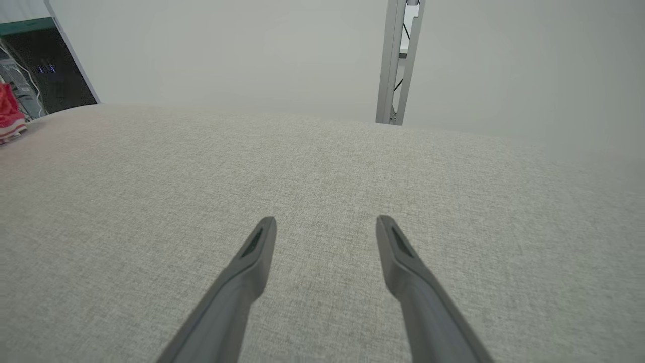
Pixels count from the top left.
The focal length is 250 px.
**Question:** What is the distance between the camera and the spot at pixel (136,262)? Give it in centimeters. A rough figure will do. Reply in plain English.
**Answer:** The estimated depth of the spot at pixel (136,262) from the camera is 15 cm.

**Question:** In three-dimensional space, how far apart are the spot at pixel (567,350) and the grey metal post seen at (393,59)? Give it in centimeters. A rough figure will do. Reply in plain English.
**Answer:** The Euclidean distance from the spot at pixel (567,350) to the grey metal post seen at (393,59) measures 58 cm.

**Question:** Roughly how much farther back than the spot at pixel (511,223) is the grey metal post seen at (393,59)? Give it in centimeters. A rough figure will do. Reply in plain English.
**Answer:** In this image, the grey metal post seen at (393,59) is behind the spot at pixel (511,223) by roughly 36 cm.

**Question:** i need the depth for the spot at pixel (275,282)
Give it in centimeters. A rough figure will do. Reply in plain English.
**Answer:** The depth of the spot at pixel (275,282) is 14 cm.

**Question:** At what distance from the camera does the spot at pixel (567,350) appear? Give it in centimeters. A rough figure will do. Reply in plain English.
**Answer:** Looking through the camera, the spot at pixel (567,350) is about 11 cm away.

**Question:** How far away does the spot at pixel (376,58) sit from the point where this was shot? Give it in centimeters. A rough figure will do. Reply in plain English.
**Answer:** The distance between the lens and the spot at pixel (376,58) is 54 cm.

**Question:** What's the distance from my viewpoint to the spot at pixel (99,42)? Give it in centimeters. A rough figure will do. Reply in plain English.
**Answer:** The estimated depth of the spot at pixel (99,42) from the camera is 70 cm.

**Question:** What distance is there between the spot at pixel (136,262) and the spot at pixel (234,310)? Give it in centimeters. A rough figure will do. Reply in plain English.
**Answer:** Measured point to point, the spot at pixel (136,262) and the spot at pixel (234,310) are 13 cm apart.

